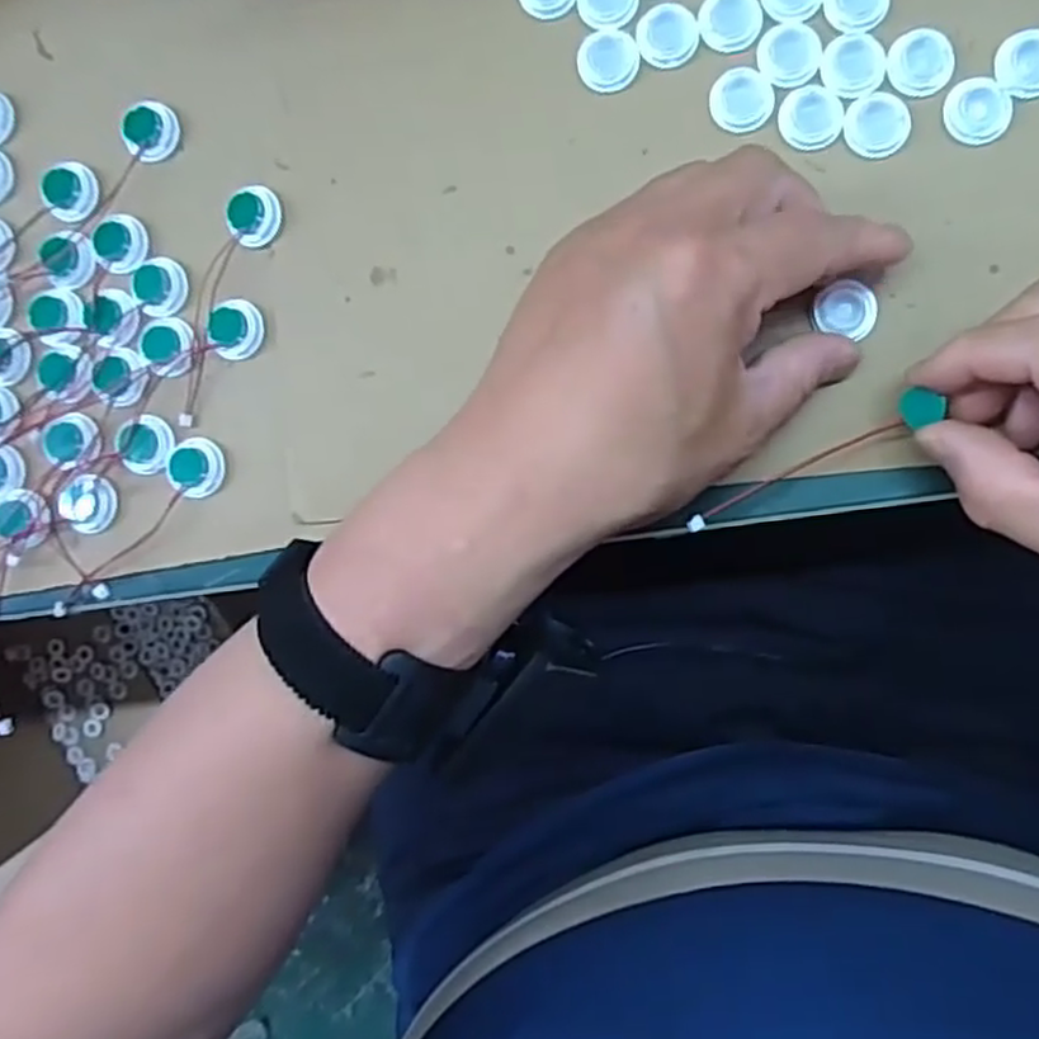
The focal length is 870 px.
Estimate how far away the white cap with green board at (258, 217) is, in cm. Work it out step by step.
Edge pixels: (254, 184), (254, 249)
Real span ≈ 2.5 cm
Span in pixels = 249 − 184 = 65 px
Depth = focal length × real span / span in pixels = 870 × 2.5 / 65 = 33.5 cm
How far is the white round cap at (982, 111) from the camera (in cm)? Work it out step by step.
Edge pixels: (941, 109), (1014, 109)
Real span ≈ 2.6 cm
Span in pixels = 1014 − 941 = 73 px
Depth = focal length × real span / span in pixels = 870 × 2.6 / 73 = 31.0 cm
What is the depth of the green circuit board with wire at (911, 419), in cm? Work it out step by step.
Edge pixels: (685, 521), (949, 401)
Real span ≈ 10.1 cm
Span in pixels = √((949 − 685)² + (521 − 401)²) = 290 px
Depth = focal length × real span / span in pixels = 870 × 10.1 / 290 = 30.3 cm
